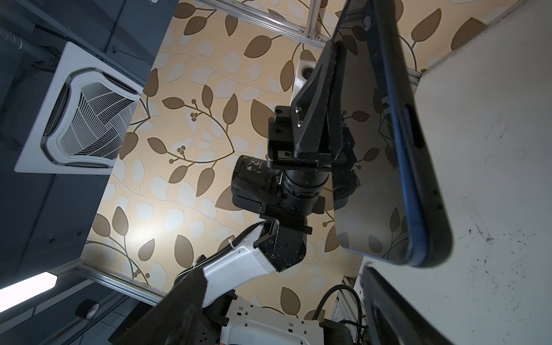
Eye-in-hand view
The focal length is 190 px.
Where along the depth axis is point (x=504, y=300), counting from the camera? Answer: Its depth is about 26 cm.
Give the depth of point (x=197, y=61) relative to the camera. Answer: 74 cm or so.
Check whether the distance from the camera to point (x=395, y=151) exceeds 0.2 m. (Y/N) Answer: N.
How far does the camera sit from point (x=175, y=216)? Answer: That's 71 cm.
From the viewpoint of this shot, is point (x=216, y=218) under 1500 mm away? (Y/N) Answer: Y.
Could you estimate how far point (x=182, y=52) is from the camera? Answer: 75 cm, roughly.
